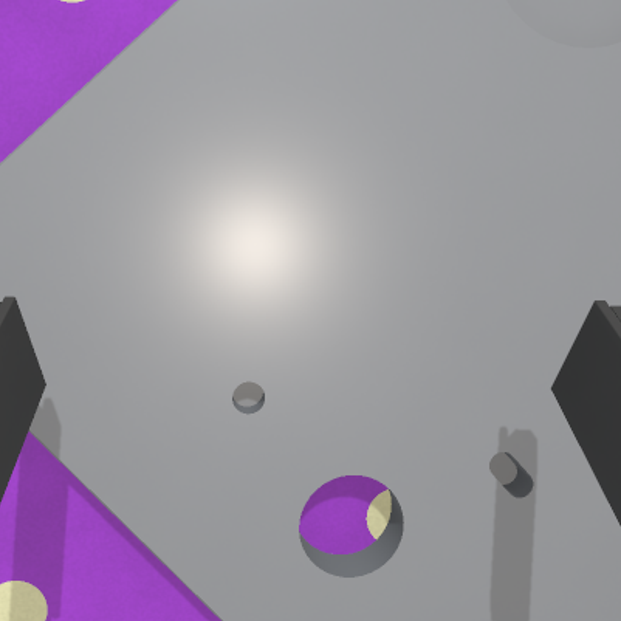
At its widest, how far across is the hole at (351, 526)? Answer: 21 mm
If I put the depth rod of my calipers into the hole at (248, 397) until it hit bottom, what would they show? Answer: 5 mm
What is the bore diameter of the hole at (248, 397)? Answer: 6 mm
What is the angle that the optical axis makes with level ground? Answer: 78°
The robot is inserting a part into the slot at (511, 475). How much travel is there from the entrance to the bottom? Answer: 6 mm
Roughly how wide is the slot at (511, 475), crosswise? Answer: 6 mm
